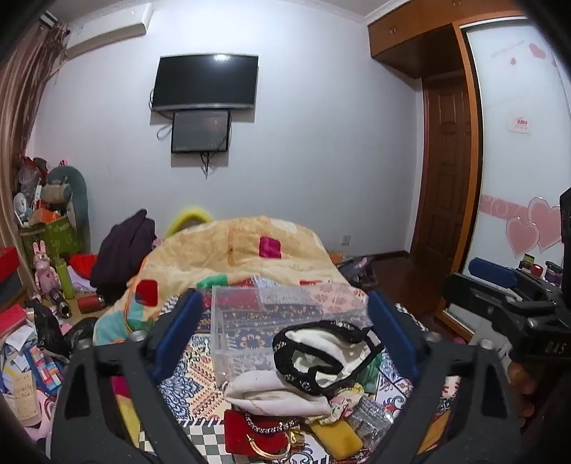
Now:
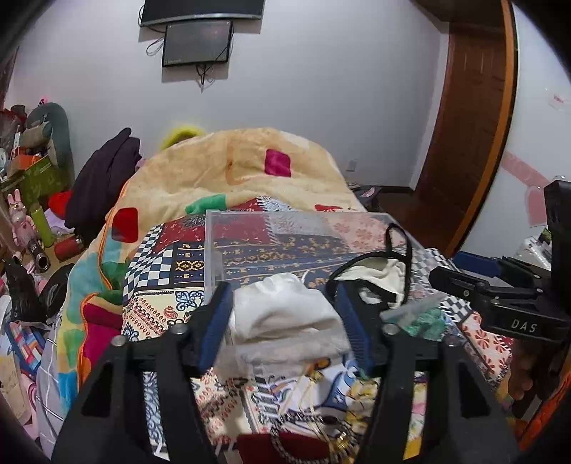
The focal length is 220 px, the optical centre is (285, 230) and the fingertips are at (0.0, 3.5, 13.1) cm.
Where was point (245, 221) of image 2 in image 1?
[241, 294]
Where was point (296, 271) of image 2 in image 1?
[273, 326]
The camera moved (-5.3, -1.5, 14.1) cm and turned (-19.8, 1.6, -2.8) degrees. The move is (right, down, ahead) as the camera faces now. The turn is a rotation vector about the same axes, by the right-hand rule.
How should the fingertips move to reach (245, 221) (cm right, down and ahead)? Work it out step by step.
In image 1: (241, 294)
Lens distortion: too large to triangulate
Depth ≈ 25.5 cm
Right of the camera = (x - centre x) * depth / focal length = (245 - 285) * 25.5 / 220 = -4.6 cm
Down from the camera = (y - centre y) * depth / focal length = (221 - 230) * 25.5 / 220 = -1.0 cm
Offset = (right, down, depth) - fingertips = (-4.6, -1.0, 25.5) - (0.0, 3.5, 13.1) = (-4.6, -4.5, 12.4) cm
Between the fingers? no
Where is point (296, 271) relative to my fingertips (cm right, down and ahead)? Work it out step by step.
In image 1: (273, 326)
Lens distortion: small
Without the rotation = (273, 326) rotated by (19.8, -1.6, 2.8) degrees = (265, 244)
Shift in x = 265 - 296 = -31 px
Pixels from centre = 265 - 285 = -20 px
Depth = (focal length * move right - pixels from centre * move ahead) / shift = (220 * (-5.3) - (-20) * 14.1) / (-31) = (-1166 - (-282)) / (-31) = -884 / (-31) = 28.5 cm
Right of the camera = (x - centre x) * depth / focal length = (296 - 285) * 28.5 / 220 = 1.4 cm
Down from the camera = (y - centre y) * depth / focal length = (271 - 230) * 28.5 / 220 = 5.3 cm
Offset = (right, down, depth) - fingertips = (1.4, 5.3, 28.5) - (0.0, 3.5, 13.1) = (1.4, 1.8, 15.4) cm
Between the fingers? no
